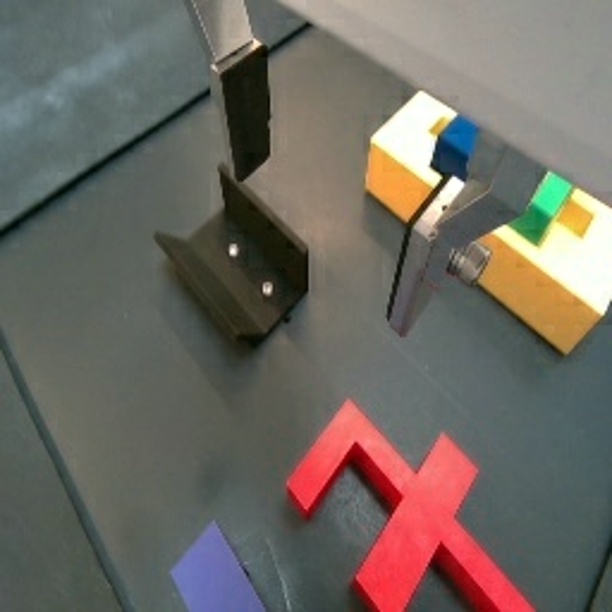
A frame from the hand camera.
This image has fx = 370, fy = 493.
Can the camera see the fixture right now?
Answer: yes
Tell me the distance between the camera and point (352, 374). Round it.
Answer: ~33 cm
